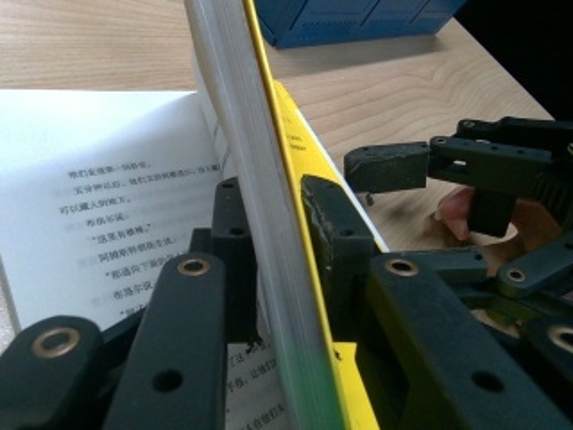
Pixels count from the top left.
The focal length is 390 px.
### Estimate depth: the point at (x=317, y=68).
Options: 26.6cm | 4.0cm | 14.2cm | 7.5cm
26.6cm

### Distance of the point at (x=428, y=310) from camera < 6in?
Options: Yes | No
Yes

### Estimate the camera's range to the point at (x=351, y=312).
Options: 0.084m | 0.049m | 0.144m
0.084m

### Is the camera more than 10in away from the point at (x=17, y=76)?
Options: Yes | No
No

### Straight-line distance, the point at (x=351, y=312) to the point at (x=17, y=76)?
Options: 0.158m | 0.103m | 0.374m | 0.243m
0.158m

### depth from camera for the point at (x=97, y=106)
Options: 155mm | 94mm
155mm

